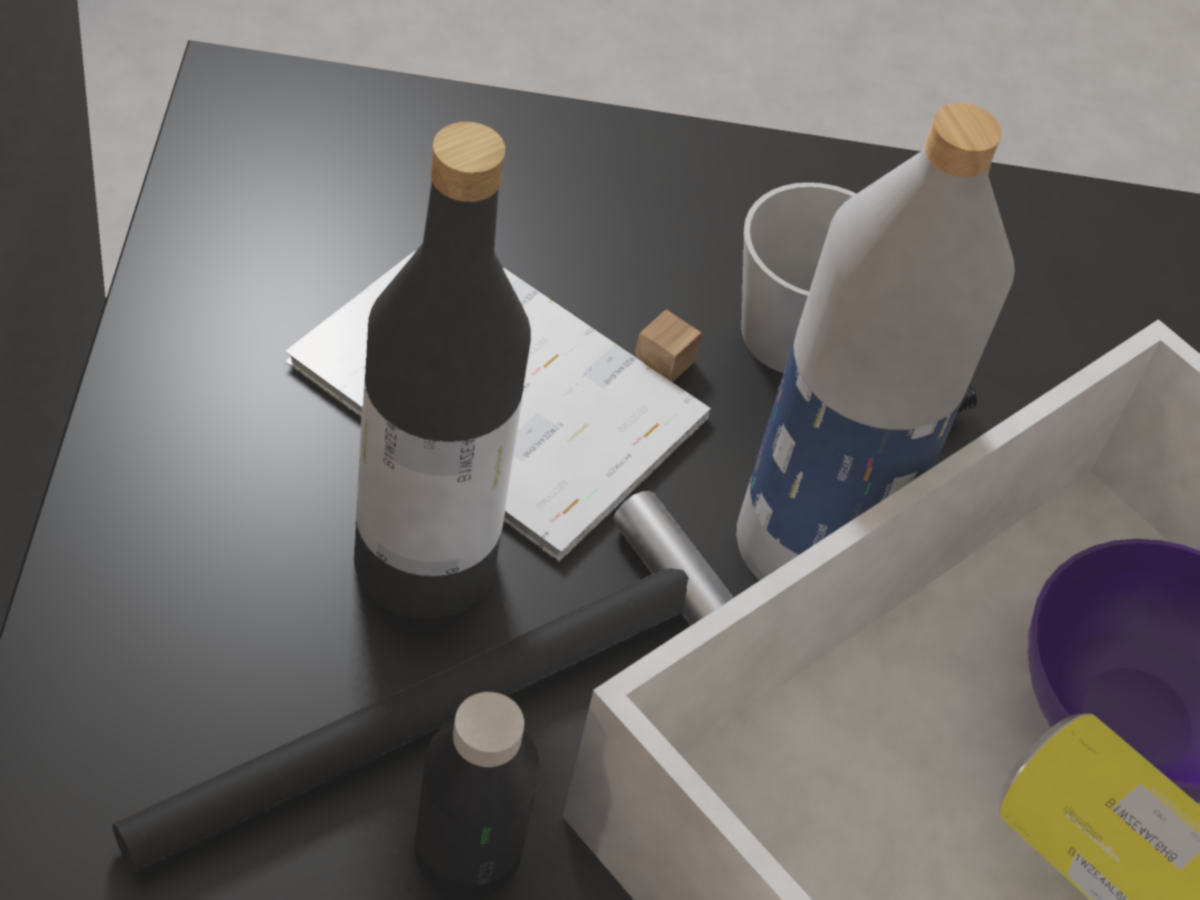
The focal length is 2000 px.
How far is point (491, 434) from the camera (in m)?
0.934
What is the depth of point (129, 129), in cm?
253.6
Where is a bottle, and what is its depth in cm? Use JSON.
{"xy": [442, 396], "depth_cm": 89.9}
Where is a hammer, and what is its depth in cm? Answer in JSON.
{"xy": [439, 693], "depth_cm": 98.6}
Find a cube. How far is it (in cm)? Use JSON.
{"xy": [668, 345], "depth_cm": 114.6}
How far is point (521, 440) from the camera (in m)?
1.111
